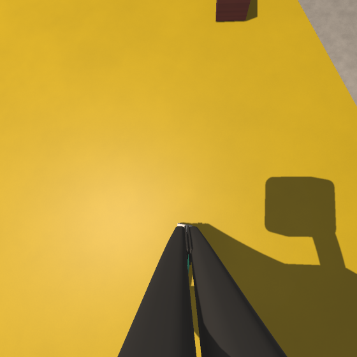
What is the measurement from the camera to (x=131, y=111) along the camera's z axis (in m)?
0.181

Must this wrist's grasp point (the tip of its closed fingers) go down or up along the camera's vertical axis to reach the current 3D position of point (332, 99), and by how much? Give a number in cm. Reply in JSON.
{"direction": "up", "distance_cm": 10.6}

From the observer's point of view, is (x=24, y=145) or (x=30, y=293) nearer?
(x=30, y=293)

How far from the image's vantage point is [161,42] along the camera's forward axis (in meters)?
0.192

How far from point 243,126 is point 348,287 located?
144 mm

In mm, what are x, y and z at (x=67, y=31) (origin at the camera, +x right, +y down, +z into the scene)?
(-119, -157, 205)

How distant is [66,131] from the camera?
0.183 m

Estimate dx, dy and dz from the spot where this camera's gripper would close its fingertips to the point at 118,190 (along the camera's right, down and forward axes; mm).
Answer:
(-58, -27, 31)

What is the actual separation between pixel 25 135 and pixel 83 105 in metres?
0.063

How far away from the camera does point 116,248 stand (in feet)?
0.523

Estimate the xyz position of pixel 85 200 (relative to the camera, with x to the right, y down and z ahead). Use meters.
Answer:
(-0.082, 0.019, 0.169)

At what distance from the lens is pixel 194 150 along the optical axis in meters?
0.169

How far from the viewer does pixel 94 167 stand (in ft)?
0.571

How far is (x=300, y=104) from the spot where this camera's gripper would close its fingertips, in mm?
147

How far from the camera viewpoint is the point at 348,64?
1016 millimetres

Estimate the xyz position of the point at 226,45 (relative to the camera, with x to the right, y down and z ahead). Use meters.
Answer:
(0.046, -0.127, 0.185)

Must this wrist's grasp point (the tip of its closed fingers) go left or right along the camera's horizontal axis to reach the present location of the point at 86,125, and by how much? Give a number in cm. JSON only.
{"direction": "left", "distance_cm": 9.4}

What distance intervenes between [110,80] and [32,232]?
6.18 inches

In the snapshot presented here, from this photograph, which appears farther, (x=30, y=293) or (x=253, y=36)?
(x=253, y=36)

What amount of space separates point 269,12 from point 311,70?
7.4 cm

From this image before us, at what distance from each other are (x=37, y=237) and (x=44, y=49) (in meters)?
0.191

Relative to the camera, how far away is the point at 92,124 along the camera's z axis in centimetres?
18.2

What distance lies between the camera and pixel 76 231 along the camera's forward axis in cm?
16.5

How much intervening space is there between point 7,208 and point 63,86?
12.8cm
